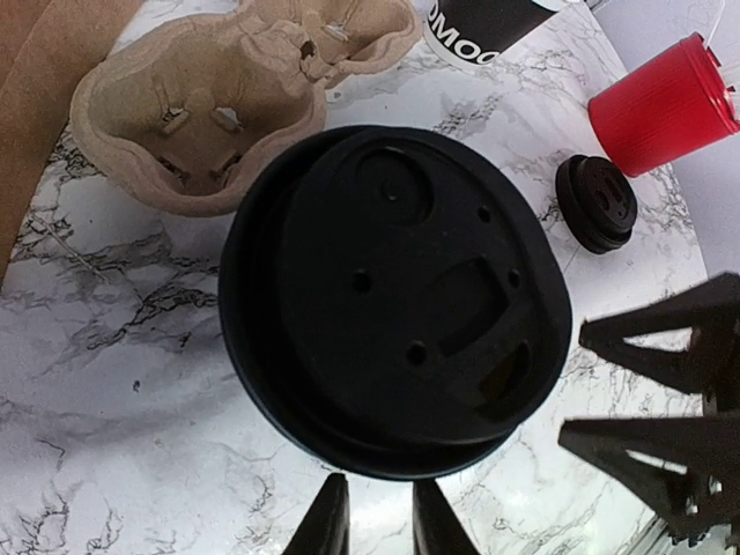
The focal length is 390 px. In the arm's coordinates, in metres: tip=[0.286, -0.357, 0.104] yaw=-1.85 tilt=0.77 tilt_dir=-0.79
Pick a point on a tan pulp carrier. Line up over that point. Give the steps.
Tan pulp carrier: at (197, 116)
Going straight down, the gripper lands at: (298, 436)
Offset right in the image ≈ -0.065 m
Offset up in the image ≈ 0.164 m
Image right, in the arm's axes = (cos(yaw), sin(yaw)) = (cos(-1.85), sin(-1.85)) = (-0.276, -0.961)
Image up, in the arm's axes = (-sin(yaw), cos(yaw)) = (0.961, -0.276)
Move = offset right × image right + offset up × image up = -0.065 × (-0.276, -0.961) + 0.164 × (0.961, -0.276) = (0.176, 0.017) m
Goal = tip + move = (0.286, -0.357) + (0.176, 0.017) = (0.462, -0.340) m
Length of the move = √(0.176² + 0.017²) = 0.177 m
Already lined up (within 0.02 m)? 0.177 ≥ 0.02, so no
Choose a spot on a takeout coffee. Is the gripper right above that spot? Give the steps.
Takeout coffee: at (394, 302)
Going straight down, the gripper lands at: (298, 436)
Offset right in the image ≈ -0.005 m (measured in the arm's xy plane; from this camera angle, the point appears right of the landing spot)
Offset up in the image ≈ 0.046 m
Image right, in the arm's axes = (cos(yaw), sin(yaw)) = (cos(-1.85), sin(-1.85)) = (-0.276, -0.961)
Image up, in the arm's axes = (-sin(yaw), cos(yaw)) = (0.961, -0.276)
Move = offset right × image right + offset up × image up = -0.005 × (-0.276, -0.961) + 0.046 × (0.961, -0.276) = (0.046, -0.008) m
Goal = tip + move = (0.286, -0.357) + (0.046, -0.008) = (0.332, -0.365) m
Length of the move = √(0.046² + (-0.008)²) = 0.047 m
Lined up (within 0.02 m)? 0.047 ≥ 0.02, so no
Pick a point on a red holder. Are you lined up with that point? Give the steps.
Red holder: at (659, 104)
Going straight down, the gripper lands at: (298, 436)
Offset right in the image ≈ 0.307 m
Offset up in the image ≈ 0.259 m
Image right, in the arm's axes = (cos(yaw), sin(yaw)) = (cos(-1.85), sin(-1.85)) = (-0.276, -0.961)
Image up, in the arm's axes = (-sin(yaw), cos(yaw)) = (0.961, -0.276)
Move = offset right × image right + offset up × image up = 0.307 × (-0.276, -0.961) + 0.259 × (0.961, -0.276) = (0.164, -0.367) m
Goal = tip + move = (0.286, -0.357) + (0.164, -0.367) = (0.450, -0.724) m
Length of the move = √(0.164² + (-0.367)²) = 0.402 m
Lined up (within 0.02 m)? 0.402 ≥ 0.02, so no
